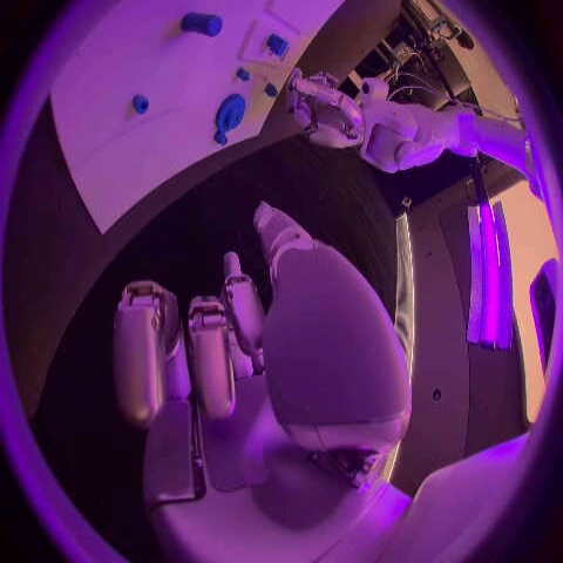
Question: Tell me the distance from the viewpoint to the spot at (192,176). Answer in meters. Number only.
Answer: 0.280

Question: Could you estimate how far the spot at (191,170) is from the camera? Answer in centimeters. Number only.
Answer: 26.4

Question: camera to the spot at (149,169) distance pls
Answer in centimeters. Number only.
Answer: 15.7

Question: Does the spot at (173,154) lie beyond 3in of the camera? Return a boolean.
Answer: true

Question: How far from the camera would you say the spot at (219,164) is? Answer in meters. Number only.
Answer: 0.342

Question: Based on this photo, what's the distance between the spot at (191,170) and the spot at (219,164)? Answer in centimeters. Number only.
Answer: 9.9

